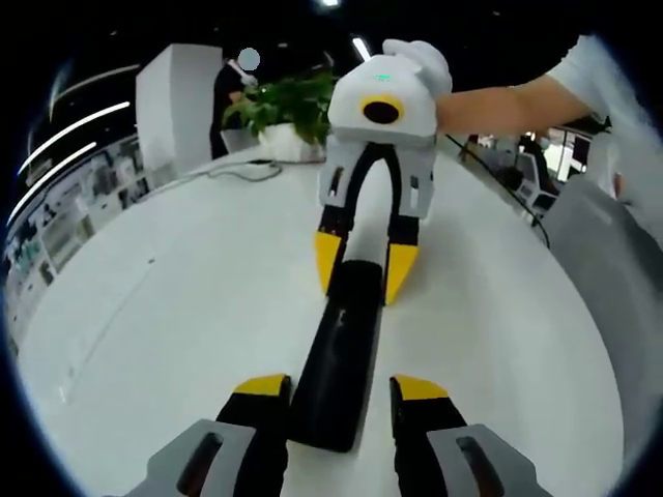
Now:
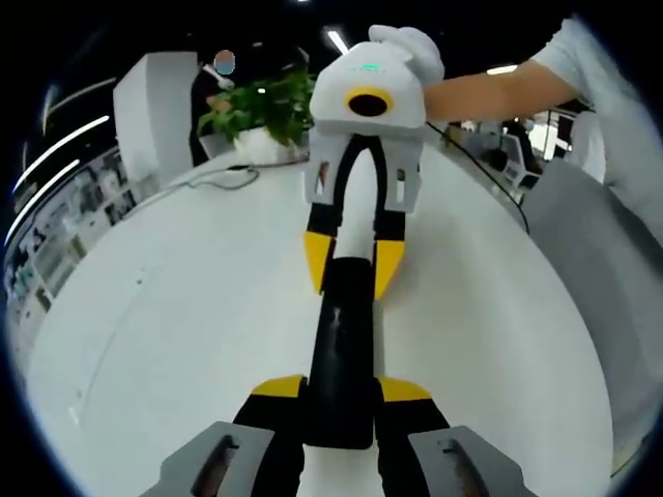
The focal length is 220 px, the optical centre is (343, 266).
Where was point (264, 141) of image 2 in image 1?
[289, 137]
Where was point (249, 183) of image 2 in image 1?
[271, 177]
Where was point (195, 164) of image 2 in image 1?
[214, 156]
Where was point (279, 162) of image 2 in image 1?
[302, 159]
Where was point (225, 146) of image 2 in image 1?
[248, 140]
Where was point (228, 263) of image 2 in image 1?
[250, 249]
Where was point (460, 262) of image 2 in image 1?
[484, 267]
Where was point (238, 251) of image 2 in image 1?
[262, 238]
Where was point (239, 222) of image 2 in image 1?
[263, 211]
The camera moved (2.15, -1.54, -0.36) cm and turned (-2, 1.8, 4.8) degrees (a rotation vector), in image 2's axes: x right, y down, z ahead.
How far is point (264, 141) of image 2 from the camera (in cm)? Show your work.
In image 1: (289, 137)
Lens distortion: too large to triangulate
Depth by eye ≈ 52.5 cm
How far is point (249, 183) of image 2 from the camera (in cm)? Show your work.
In image 1: (271, 177)
Lens distortion: too large to triangulate
Depth by eye ≈ 46.6 cm
